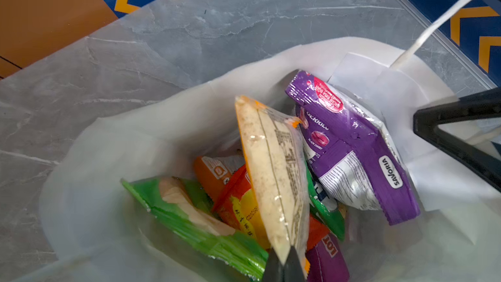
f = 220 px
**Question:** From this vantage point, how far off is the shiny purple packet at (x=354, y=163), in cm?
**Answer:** 18.8 centimetres

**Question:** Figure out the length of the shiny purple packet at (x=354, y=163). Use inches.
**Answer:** 5.0 inches

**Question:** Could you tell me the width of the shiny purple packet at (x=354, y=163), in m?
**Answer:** 0.070 metres

